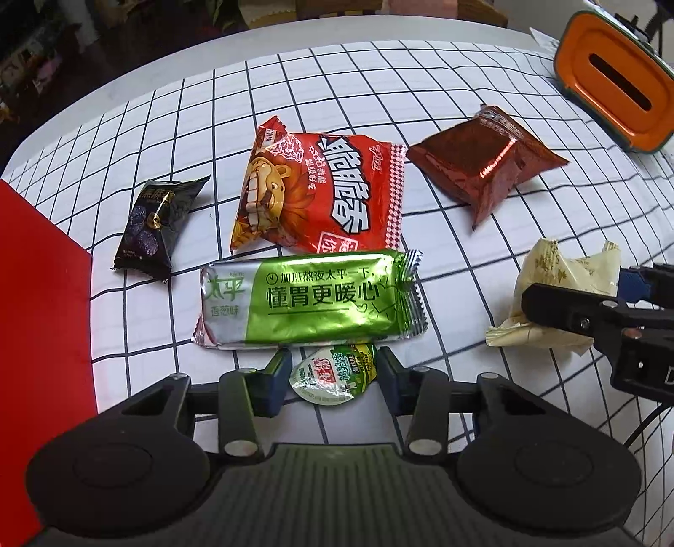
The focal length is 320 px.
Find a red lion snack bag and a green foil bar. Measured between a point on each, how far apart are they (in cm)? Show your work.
Red lion snack bag: pixel (320, 194), depth ≈ 17.3 cm
Green foil bar: pixel (308, 303), depth ≈ 15.2 cm
Difference in the image plane ≈ 6.0 cm
Depth difference = 17.3 - 15.2 = 2.1 cm
Straight-line distance = √(difference in the image plane² + depth difference²) = √(6.0² + 2.1²) = 6.4 cm
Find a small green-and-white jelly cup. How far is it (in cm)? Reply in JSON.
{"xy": [335, 373], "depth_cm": 14.5}
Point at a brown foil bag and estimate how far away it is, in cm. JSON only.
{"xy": [480, 164], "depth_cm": 17.7}
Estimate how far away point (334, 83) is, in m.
0.263
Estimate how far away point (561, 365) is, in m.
0.161
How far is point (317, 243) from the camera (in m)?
0.174
